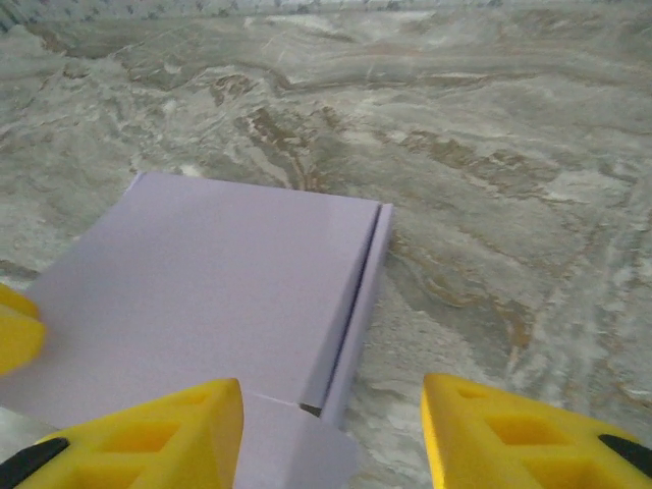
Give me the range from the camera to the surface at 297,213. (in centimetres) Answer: about 26 centimeters
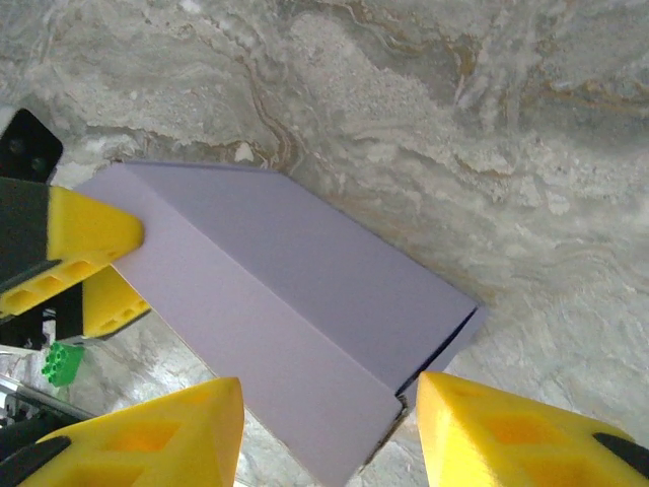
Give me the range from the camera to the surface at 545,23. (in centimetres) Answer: about 26 centimeters
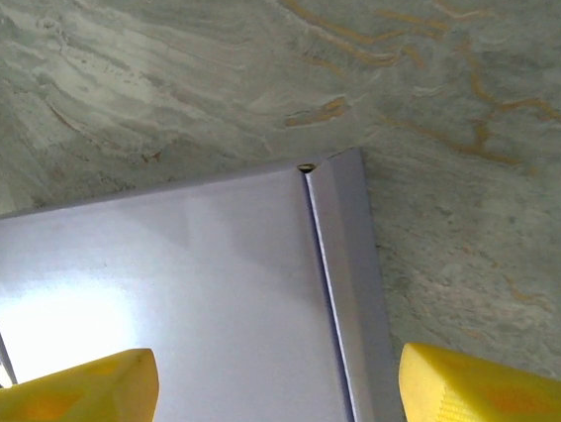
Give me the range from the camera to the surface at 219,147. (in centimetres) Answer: about 16 centimeters
